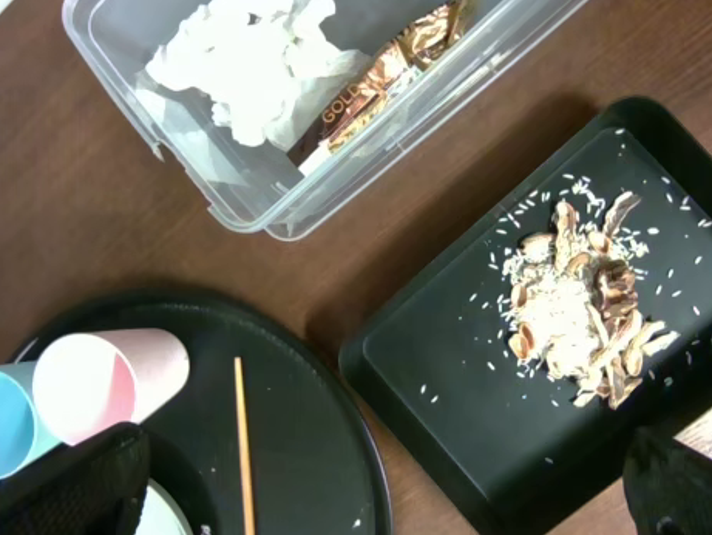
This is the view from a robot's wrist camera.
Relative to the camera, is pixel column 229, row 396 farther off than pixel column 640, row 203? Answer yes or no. Yes.
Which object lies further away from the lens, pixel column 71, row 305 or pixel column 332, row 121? Pixel column 71, row 305.
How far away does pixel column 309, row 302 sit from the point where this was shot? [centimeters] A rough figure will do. 39 centimeters.
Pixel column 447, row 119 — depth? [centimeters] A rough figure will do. 37 centimeters.
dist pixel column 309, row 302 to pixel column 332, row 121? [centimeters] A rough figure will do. 14 centimeters.
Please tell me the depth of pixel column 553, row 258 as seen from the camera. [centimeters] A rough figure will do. 35 centimeters.
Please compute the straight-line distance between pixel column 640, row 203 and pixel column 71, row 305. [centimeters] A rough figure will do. 46 centimeters.
